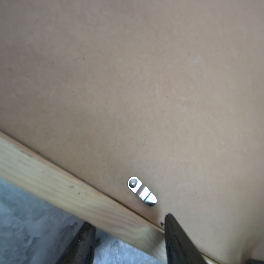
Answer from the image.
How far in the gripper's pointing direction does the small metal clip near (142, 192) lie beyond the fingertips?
About 1.2 cm.
